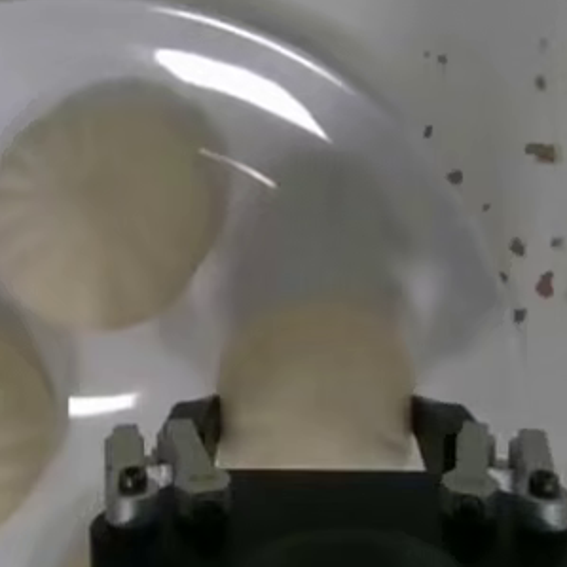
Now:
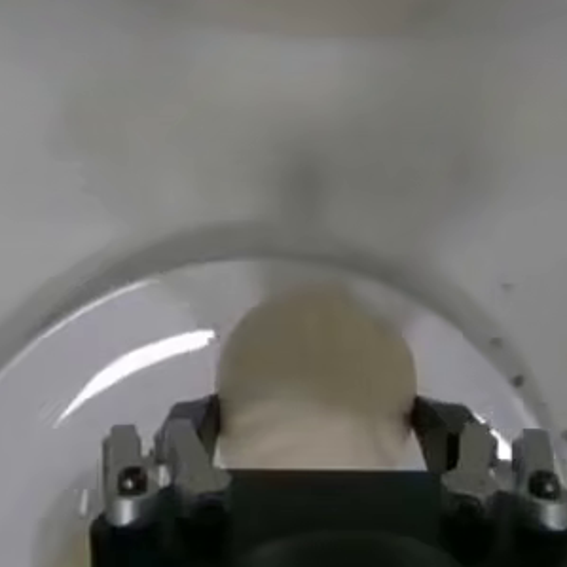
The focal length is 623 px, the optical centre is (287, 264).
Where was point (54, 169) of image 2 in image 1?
out of view
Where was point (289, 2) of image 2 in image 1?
out of view
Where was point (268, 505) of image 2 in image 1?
on the gripper
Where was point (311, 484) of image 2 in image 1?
on the gripper
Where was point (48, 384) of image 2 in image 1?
out of view
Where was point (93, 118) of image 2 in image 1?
out of view
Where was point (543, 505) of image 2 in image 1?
on the gripper
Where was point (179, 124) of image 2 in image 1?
out of view
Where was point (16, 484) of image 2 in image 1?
out of view
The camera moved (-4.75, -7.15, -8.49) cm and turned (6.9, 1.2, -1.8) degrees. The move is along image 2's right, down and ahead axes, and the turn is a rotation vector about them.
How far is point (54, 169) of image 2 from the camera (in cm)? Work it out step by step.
Match in image 1: out of view, so can't triangulate
Depth ≈ 33.3 cm
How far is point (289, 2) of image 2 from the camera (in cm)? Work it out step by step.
Match in image 1: out of view, so can't triangulate
Depth ≈ 36.0 cm
